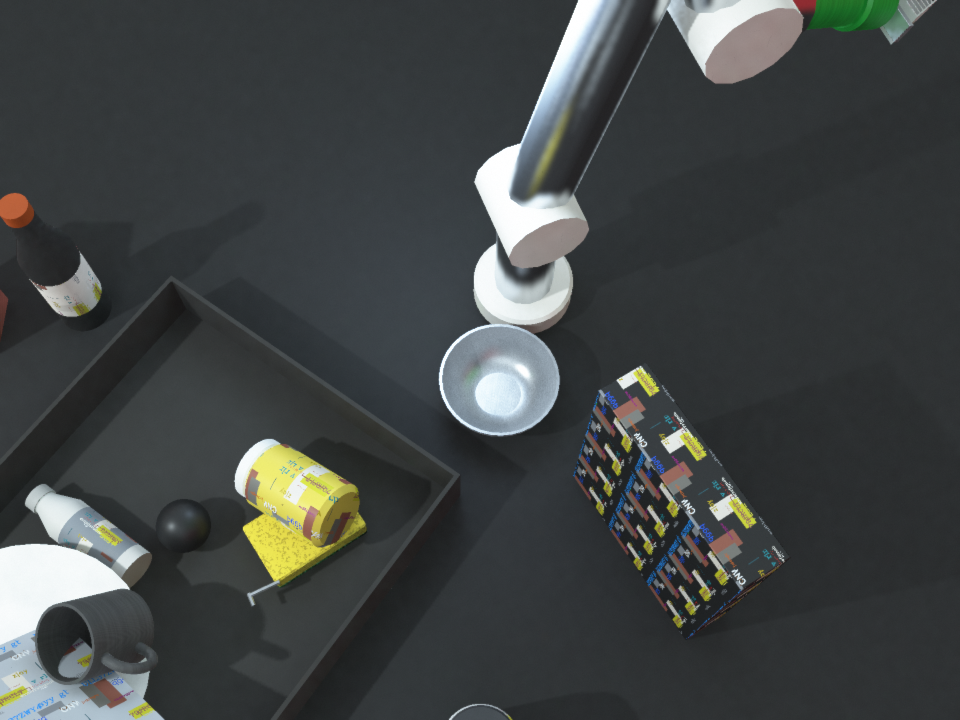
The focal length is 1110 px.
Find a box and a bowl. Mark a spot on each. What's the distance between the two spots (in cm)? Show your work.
Box: pixel (672, 503), depth: about 97.4 cm
Bowl: pixel (499, 380), depth: about 127.4 cm
Gap across the image: about 17.9 cm
Depth gap = 127.4 - 97.4 = 30.0 cm
Straight-line distance = sqrt(gap across the image^2 + depth gap^2) = sqrt(17.9^2 + 30.0^2) = 34.9 cm
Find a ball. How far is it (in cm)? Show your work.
Location: (183, 525)
Opposite edges: (156, 526), (210, 526)
Apparent size = 210 - 156 = 54 px
Real size: about 5.5 cm
Depth = focal length * real size / apparent size = 1110 * 5.5 / 54 = 113.1 cm
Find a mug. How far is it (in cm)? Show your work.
Location: (110, 633)
Opposite edges: (35, 646), (153, 627)
Apparent size = sqrt((153 - 35)^2 + (646 - 627)^2) = 120 px
Real size: about 10.8 cm
Depth = focal length * real size / apparent size = 1110 * 10.8 / 120 = 99.9 cm
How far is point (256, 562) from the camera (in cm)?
118.9
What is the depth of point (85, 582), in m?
1.12
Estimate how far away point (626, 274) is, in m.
1.33
